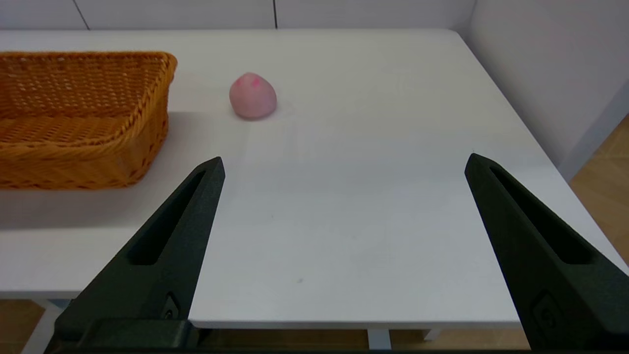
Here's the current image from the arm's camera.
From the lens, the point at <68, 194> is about 344 millimetres away.
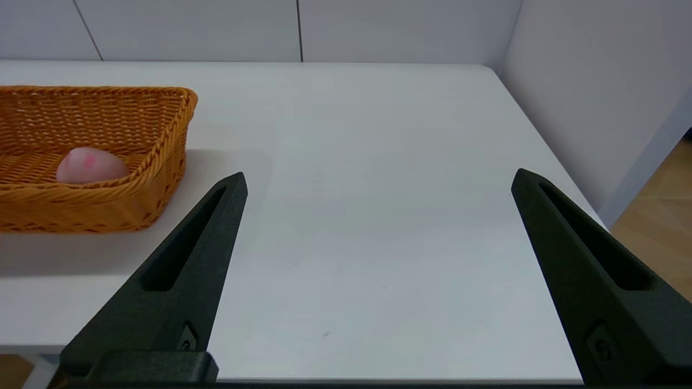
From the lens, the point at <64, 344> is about 268 millimetres away.
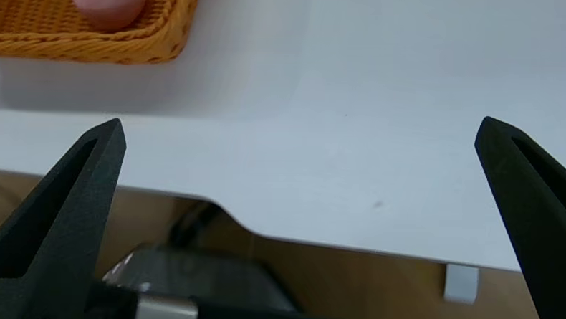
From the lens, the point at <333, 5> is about 426 millimetres away.
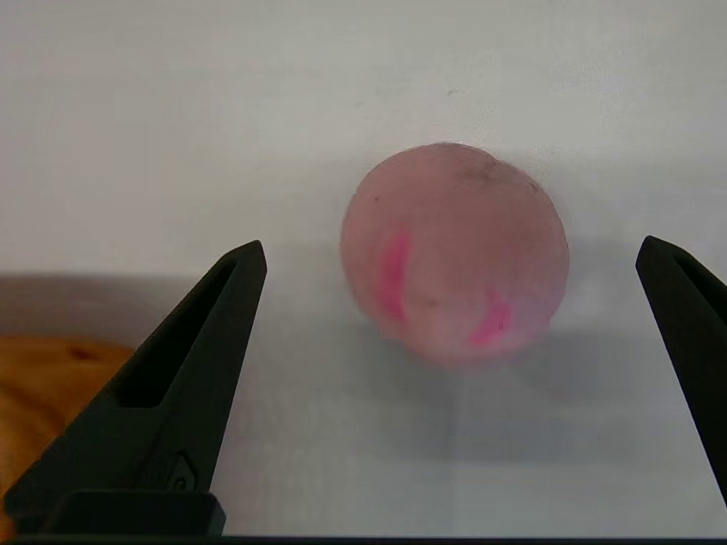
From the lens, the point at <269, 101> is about 188 millimetres away.
